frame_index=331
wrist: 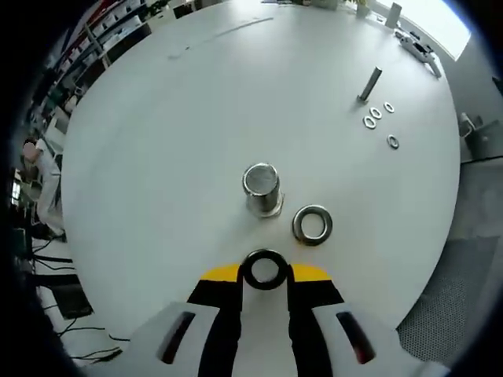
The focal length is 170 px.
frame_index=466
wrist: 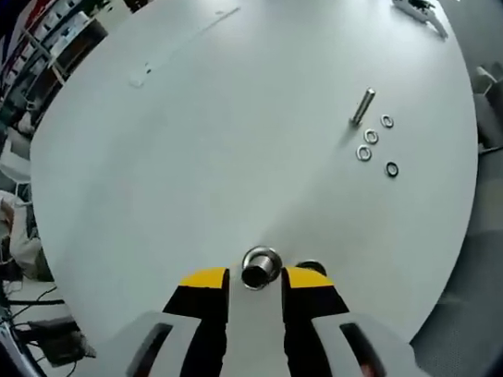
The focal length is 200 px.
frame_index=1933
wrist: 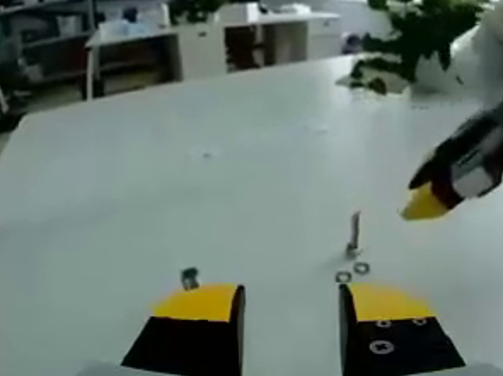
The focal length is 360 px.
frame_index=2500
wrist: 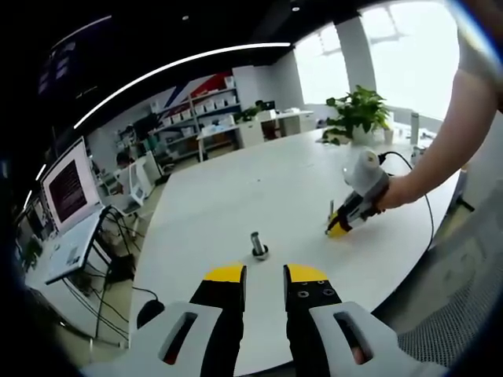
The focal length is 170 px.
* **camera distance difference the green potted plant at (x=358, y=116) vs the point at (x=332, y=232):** 40 cm
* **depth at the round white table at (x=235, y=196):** 60 cm
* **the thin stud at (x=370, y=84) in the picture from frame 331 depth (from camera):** 13 cm
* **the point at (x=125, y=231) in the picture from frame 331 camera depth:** 15 cm
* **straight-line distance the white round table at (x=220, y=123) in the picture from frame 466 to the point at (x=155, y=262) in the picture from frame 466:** 19 cm
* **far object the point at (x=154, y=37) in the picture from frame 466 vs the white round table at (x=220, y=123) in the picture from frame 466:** the point at (x=154, y=37) in the picture from frame 466
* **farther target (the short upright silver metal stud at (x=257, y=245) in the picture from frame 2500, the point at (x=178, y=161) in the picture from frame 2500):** the point at (x=178, y=161) in the picture from frame 2500
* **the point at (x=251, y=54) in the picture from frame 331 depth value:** 21 cm
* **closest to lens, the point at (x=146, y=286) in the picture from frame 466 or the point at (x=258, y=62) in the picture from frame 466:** the point at (x=146, y=286) in the picture from frame 466
